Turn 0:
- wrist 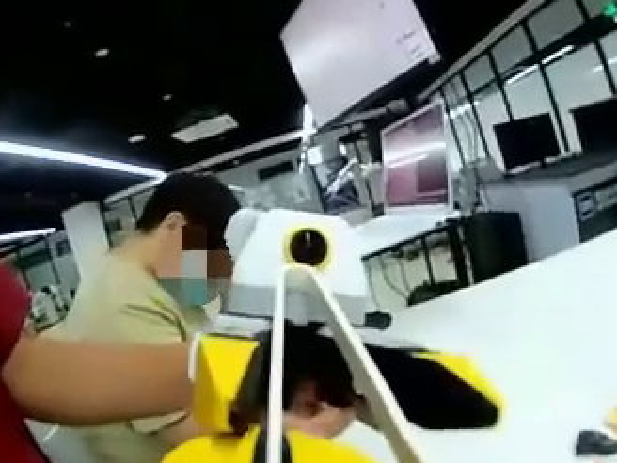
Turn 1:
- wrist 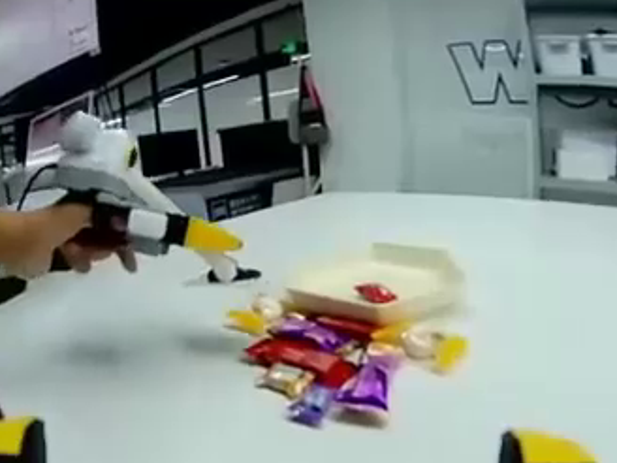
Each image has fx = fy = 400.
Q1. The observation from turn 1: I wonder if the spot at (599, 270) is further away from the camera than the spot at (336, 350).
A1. yes

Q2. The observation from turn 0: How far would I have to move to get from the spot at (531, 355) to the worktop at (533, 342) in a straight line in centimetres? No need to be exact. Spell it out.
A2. three centimetres

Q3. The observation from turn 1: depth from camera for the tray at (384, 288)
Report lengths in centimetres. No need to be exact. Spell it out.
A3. forty-three centimetres

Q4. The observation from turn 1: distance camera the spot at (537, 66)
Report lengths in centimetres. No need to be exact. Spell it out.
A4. one hundred seventy-four centimetres

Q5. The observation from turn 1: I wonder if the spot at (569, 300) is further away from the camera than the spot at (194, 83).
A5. no

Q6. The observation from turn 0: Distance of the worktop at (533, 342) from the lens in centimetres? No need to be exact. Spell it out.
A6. forty-three centimetres

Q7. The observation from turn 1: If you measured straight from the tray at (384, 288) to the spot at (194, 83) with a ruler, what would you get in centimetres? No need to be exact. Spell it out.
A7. four hundred thirty centimetres

